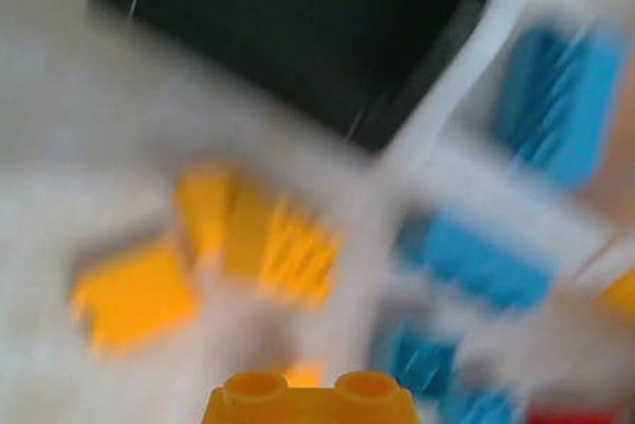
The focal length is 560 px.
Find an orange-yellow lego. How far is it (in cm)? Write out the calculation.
Position in the image: (280, 250)
Edge pixels: (264, 291), (296, 206)
Size in pixels = sqrt((296 - 264)^2 + (291 - 206)^2) = 91 px
True size ≈ 3.3 cm
Distance = focal length * true size / size in pixels = 560 * 3.3 / 91 = 20.3 cm
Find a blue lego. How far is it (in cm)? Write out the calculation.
Position in the image: (562, 80)
Edge pixels: (503, 86), (611, 114)
Size in pixels = sqrt((611 - 503)^2 + (114 - 86)^2) = 112 px
True size ≈ 5.1 cm
Distance = focal length * true size / size in pixels = 560 * 5.1 / 112 = 25.5 cm
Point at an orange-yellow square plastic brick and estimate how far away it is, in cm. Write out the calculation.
Position in the image: (134, 296)
Edge pixels: (86, 318), (187, 273)
Size in pixels = sqrt((187 - 86)^2 + (318 - 273)^2) = 111 px
True size ≈ 4.0 cm
Distance = focal length * true size / size in pixels = 560 * 4.0 / 111 = 20.2 cm
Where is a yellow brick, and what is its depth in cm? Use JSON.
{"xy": [206, 189], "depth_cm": 19.8}
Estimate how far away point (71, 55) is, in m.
0.217
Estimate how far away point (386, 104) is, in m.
0.206
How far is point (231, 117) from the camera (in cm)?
23.5
